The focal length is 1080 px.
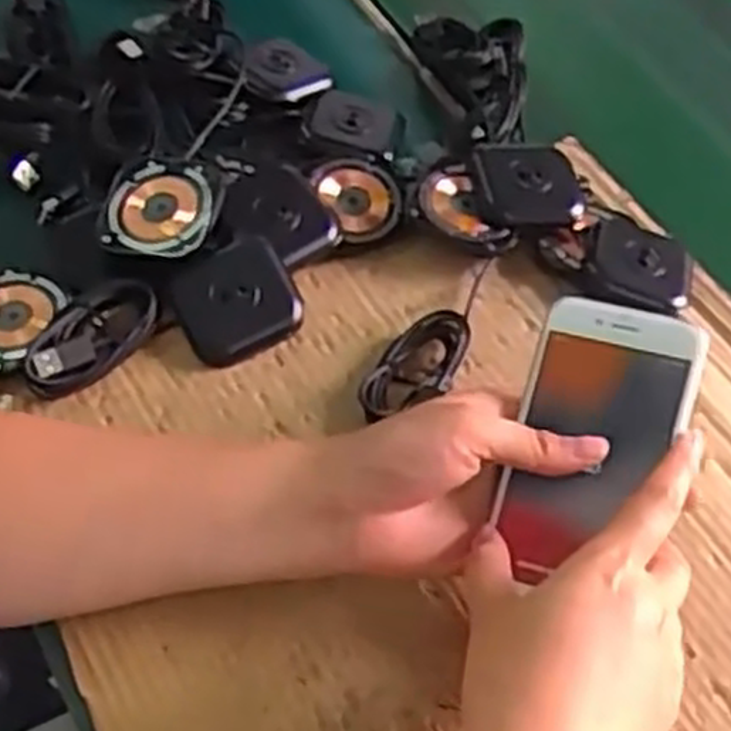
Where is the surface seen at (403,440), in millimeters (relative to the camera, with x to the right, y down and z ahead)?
(15, 30, 421)

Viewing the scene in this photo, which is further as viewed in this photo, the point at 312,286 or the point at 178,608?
the point at 312,286

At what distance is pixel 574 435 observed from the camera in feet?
1.425

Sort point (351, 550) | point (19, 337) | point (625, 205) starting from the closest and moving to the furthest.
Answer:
point (351, 550) → point (19, 337) → point (625, 205)

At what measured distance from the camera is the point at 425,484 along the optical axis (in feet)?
1.379

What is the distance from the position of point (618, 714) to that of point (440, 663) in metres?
0.112

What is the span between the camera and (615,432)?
1.435 ft

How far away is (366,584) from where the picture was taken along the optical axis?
0.474 meters

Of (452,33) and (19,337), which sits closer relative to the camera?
(19,337)

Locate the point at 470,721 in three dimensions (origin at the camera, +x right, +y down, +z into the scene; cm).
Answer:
(3.5, 11.8, 34.8)

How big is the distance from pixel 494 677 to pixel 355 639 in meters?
0.117

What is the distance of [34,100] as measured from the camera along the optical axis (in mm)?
643

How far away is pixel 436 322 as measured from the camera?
1.783 feet

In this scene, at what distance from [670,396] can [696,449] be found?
0.024 m

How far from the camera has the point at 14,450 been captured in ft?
1.450

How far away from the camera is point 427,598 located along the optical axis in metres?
0.467

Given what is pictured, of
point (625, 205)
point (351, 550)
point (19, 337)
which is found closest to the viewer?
point (351, 550)

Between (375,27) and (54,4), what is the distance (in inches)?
8.01

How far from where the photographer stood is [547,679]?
0.350 m

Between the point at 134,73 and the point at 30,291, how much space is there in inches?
6.73

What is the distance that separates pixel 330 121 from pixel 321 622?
0.304m

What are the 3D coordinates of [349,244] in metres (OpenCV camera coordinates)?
(-0.008, -0.063, 0.582)

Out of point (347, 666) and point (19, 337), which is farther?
point (19, 337)
